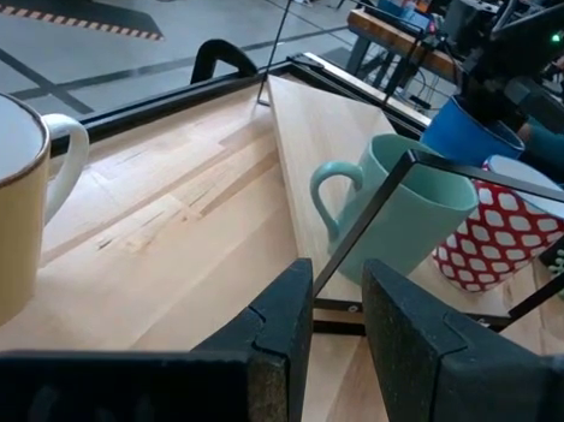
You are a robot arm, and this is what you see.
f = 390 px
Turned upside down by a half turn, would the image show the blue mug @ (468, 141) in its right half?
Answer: no
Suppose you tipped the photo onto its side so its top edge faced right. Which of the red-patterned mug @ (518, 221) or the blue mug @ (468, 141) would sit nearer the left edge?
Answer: the red-patterned mug
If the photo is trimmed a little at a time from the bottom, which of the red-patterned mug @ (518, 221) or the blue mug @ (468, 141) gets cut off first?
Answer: the red-patterned mug
